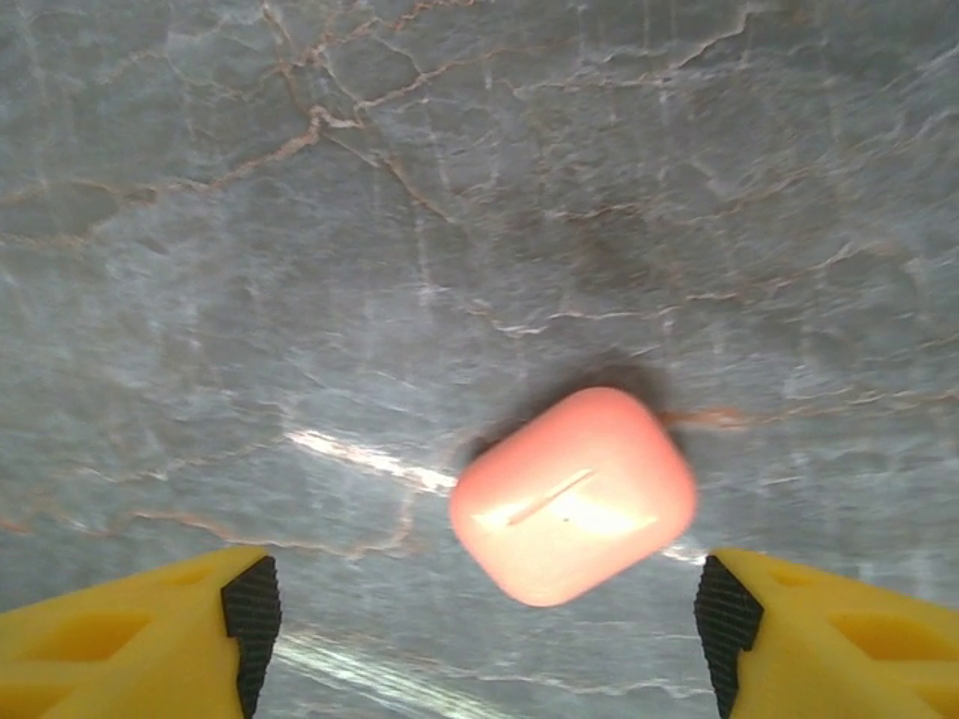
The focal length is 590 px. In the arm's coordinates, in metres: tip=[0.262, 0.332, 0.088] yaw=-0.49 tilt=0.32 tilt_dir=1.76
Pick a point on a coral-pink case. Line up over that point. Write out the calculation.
Coral-pink case: pixel (574, 495)
Going straight down, the gripper lands at: (530, 454)
Gap right in the picture ~ 0.011 m
Gap up in the picture ~ -0.009 m
Picture right, in the arm's axes = (cos(yaw), sin(yaw)) = (cos(-0.49), sin(-0.49)) = (0.882, -0.471)
Picture up, in the arm's axes = (-sin(yaw), cos(yaw)) = (0.471, 0.882)
Move = gap right * picture right + gap up * picture up = 0.011 * (0.882, -0.471) + (-0.009) * (0.471, 0.882) = (0.005, -0.013) m
Goal = tip + move = (0.262, 0.332) + (0.005, -0.013) = (0.267, 0.319) m
Distance to move = sqrt(0.005**2 + (-0.013)**2) = 0.014 m
Already lined up (within 0.02 m)? 0.014 < 0.02, so yes
